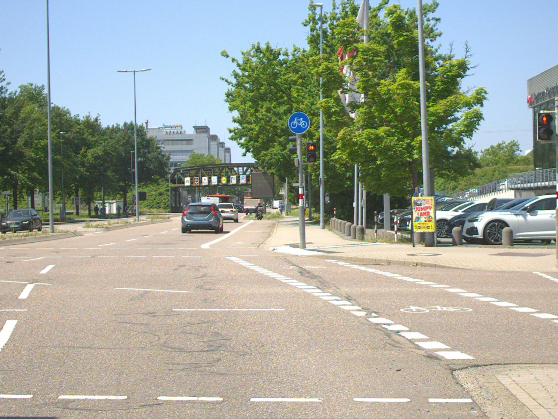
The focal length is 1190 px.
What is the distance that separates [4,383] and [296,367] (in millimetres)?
2438

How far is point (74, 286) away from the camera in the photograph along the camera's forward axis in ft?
63.1

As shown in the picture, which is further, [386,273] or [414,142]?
[414,142]

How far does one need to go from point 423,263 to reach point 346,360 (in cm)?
1434

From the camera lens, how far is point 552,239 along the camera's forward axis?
106 feet

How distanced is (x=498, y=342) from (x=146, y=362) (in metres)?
3.53

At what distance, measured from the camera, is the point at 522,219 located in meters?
32.3

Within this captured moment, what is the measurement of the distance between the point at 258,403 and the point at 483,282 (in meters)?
11.4

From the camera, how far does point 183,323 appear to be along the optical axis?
13575 millimetres

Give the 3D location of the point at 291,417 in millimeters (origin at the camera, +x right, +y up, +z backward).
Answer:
(84, -1388, -8026)

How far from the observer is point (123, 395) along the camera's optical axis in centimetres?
880

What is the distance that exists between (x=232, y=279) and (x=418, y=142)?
44.7ft

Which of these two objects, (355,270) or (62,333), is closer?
(62,333)

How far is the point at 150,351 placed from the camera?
1142 centimetres

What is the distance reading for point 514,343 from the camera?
11.7 metres

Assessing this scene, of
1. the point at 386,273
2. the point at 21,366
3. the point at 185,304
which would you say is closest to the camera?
the point at 21,366

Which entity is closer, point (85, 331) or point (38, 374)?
point (38, 374)

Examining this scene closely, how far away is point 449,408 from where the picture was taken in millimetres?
8345

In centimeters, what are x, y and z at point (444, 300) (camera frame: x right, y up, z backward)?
(223, -122, -1614)

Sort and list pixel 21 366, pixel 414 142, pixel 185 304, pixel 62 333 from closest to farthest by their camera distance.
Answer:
pixel 21 366 < pixel 62 333 < pixel 185 304 < pixel 414 142

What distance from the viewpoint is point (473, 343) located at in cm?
1171

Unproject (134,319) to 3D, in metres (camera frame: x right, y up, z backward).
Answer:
(-1.68, -1.27, -13.95)

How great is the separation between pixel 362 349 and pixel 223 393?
270cm
